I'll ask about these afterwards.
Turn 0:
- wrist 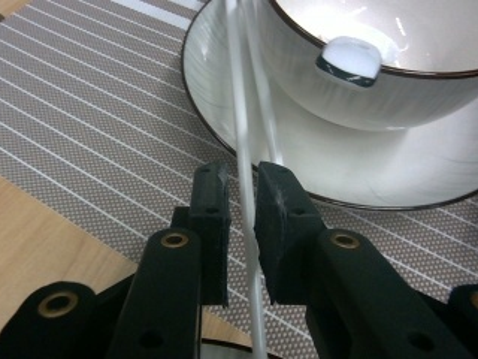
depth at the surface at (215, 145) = 18.3 centimeters
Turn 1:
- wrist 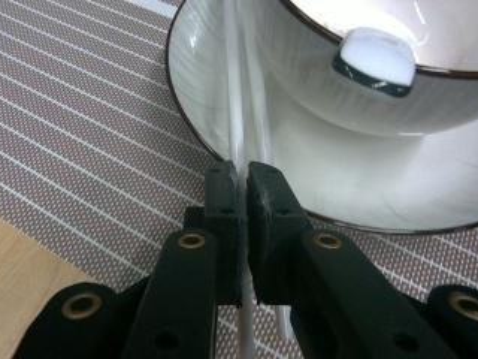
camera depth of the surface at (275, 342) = 11.3 centimeters
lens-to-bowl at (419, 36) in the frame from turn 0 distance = 18.0 centimeters
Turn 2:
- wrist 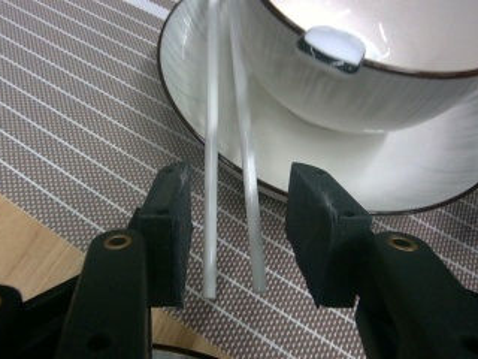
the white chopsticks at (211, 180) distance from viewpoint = 11.3 centimeters
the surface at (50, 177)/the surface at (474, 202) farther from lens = The surface at (474, 202)
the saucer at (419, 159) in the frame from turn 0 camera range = 17.6 centimeters
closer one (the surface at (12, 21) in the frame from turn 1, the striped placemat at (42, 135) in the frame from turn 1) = The striped placemat at (42, 135) in the frame from turn 1
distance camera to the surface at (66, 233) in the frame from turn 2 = 13.7 centimeters
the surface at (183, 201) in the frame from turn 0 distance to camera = 16.4 centimeters
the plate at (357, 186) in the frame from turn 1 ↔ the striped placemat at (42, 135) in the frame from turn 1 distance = 15.5 centimeters
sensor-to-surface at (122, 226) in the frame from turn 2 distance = 14.3 centimeters
